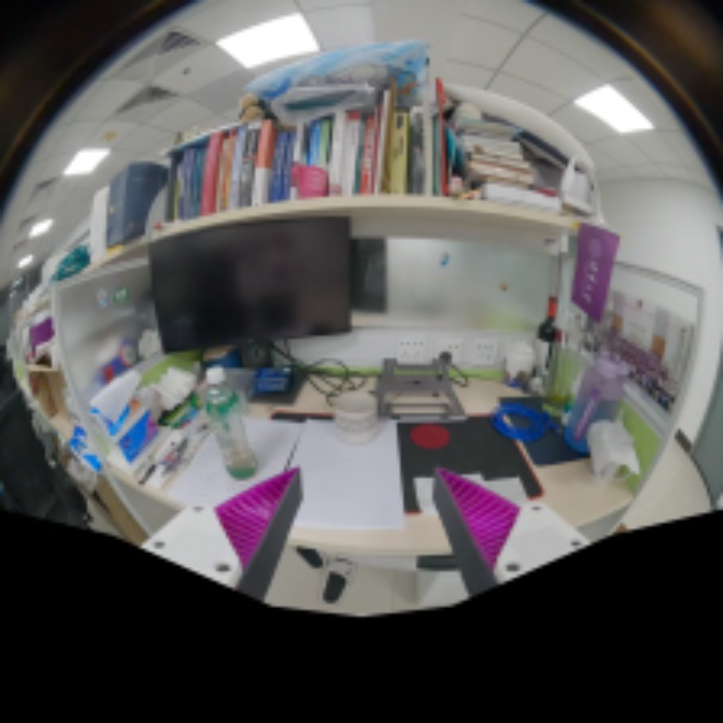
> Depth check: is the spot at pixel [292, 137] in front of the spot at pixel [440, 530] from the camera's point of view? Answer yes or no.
no
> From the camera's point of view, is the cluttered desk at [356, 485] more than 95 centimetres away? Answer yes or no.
no
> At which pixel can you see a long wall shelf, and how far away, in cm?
[340, 204], 49 centimetres
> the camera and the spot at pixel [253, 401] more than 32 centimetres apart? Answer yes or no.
yes
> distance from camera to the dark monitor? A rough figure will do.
67 centimetres or so.
